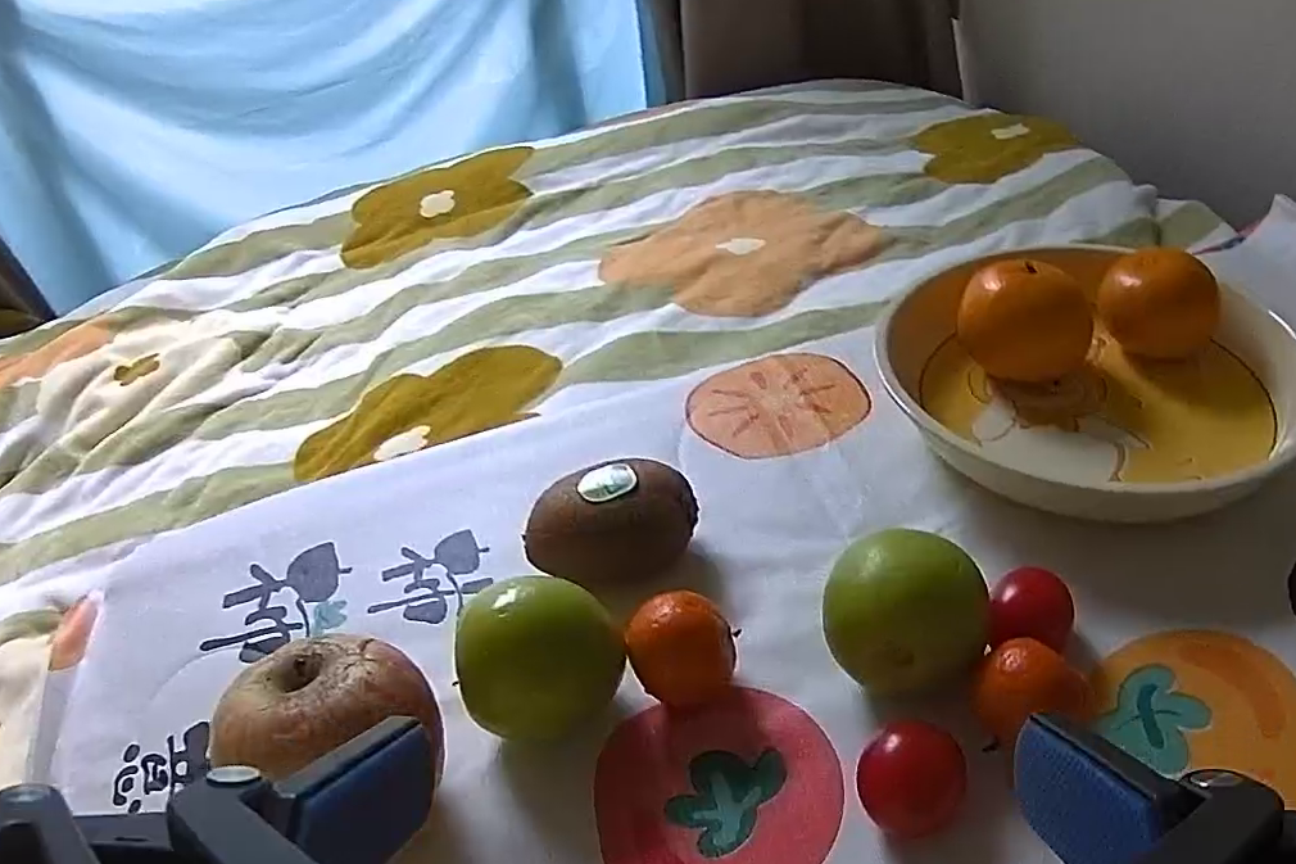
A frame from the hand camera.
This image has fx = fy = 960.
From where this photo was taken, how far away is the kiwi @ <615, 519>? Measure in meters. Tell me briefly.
The depth of the kiwi @ <615, 519> is 0.338 meters.
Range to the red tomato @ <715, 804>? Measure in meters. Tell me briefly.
From the viewpoint of this photo, the red tomato @ <715, 804> is 0.278 meters away.
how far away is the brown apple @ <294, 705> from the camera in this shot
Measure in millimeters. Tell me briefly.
The distance between the lens and the brown apple @ <294, 705> is 244 millimeters.
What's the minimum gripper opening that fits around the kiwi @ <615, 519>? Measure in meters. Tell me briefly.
Edge to edge, the kiwi @ <615, 519> spans 0.043 meters.
